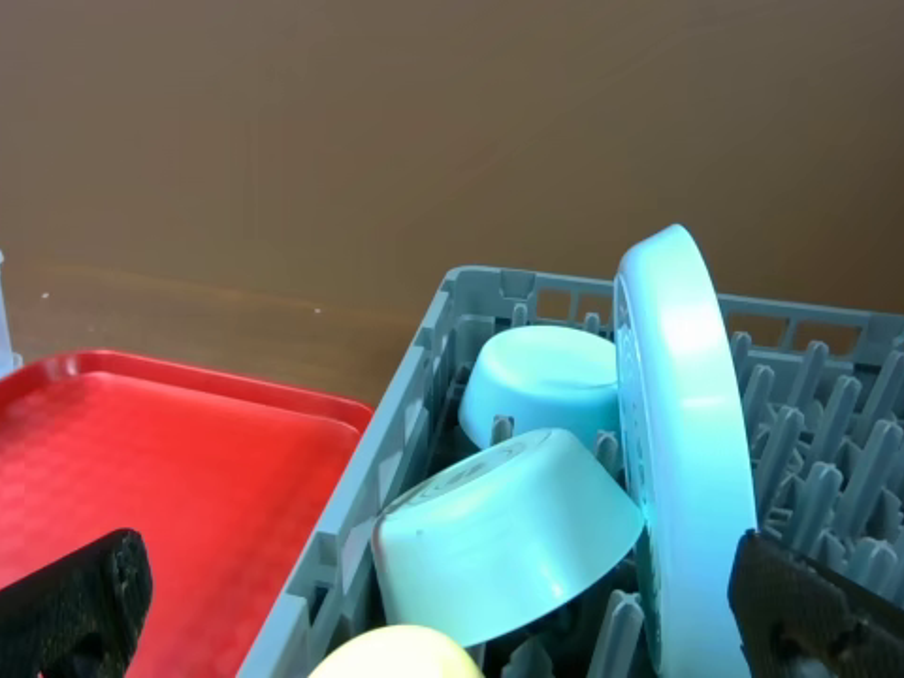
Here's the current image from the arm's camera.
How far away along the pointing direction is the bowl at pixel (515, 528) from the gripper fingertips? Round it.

roughly 9 centimetres

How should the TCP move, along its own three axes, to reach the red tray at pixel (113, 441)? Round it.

left by 23 centimetres, down by 17 centimetres, forward by 28 centimetres

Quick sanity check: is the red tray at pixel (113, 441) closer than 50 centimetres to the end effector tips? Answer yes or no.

yes

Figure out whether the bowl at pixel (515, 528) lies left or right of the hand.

right

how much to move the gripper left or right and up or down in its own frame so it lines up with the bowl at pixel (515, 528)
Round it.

right by 3 centimetres, down by 8 centimetres

